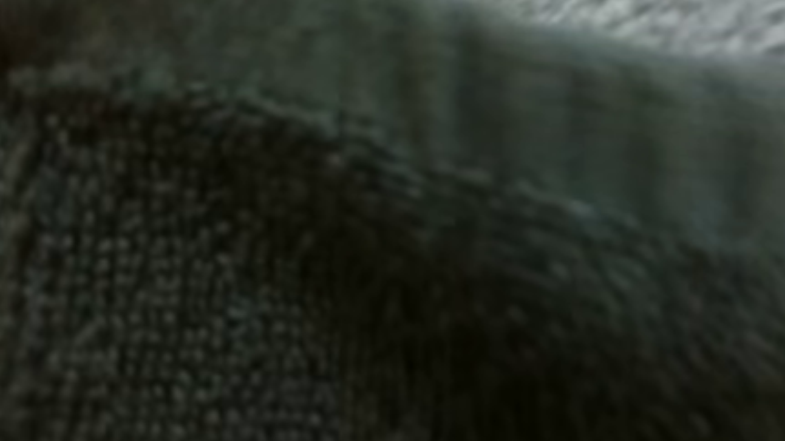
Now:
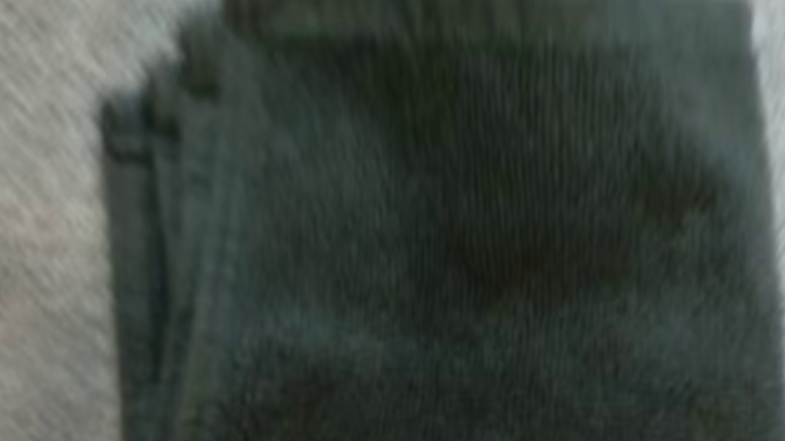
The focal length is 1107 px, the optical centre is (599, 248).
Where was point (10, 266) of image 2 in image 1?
out of view
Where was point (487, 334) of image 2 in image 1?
out of view
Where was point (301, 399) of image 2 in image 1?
out of view
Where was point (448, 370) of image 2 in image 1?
out of view
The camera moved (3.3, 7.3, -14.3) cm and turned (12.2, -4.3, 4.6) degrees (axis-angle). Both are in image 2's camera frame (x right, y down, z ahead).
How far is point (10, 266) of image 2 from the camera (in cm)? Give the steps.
Same point in image 1: out of view, so can't triangulate
Estimated depth ~ 23.0 cm
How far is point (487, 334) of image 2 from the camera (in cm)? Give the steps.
Same point in image 1: out of view, so can't triangulate
Estimated depth ~ 20.4 cm
